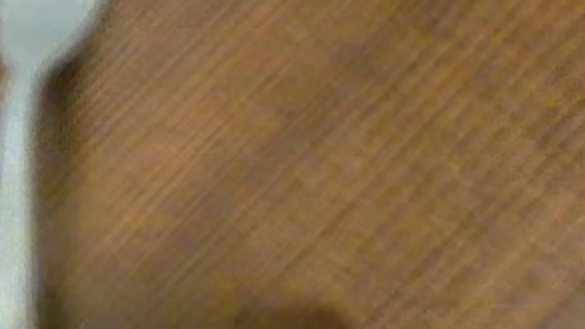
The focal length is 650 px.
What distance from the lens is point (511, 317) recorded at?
10.2 centimetres

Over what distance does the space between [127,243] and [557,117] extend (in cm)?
7.6

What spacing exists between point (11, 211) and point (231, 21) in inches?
2.18

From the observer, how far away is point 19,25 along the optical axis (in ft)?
0.42

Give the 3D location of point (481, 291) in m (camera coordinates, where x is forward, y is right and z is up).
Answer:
(0.104, 0.029, -0.019)

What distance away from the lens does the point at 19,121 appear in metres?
0.12

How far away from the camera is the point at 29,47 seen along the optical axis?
127 mm

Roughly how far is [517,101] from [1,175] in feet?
0.31

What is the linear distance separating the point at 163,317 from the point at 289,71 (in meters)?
0.05

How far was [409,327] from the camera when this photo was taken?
104 mm

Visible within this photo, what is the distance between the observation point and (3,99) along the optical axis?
127mm

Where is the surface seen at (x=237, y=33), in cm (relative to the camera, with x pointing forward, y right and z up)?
(12.2, -1.1, 2.5)

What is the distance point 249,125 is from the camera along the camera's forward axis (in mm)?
117

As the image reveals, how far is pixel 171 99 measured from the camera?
0.396ft

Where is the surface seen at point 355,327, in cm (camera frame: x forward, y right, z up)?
(10.6, 1.0, -2.6)

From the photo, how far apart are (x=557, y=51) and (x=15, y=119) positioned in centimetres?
10.0

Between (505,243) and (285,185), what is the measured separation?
0.119 ft

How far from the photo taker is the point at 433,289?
0.10 metres
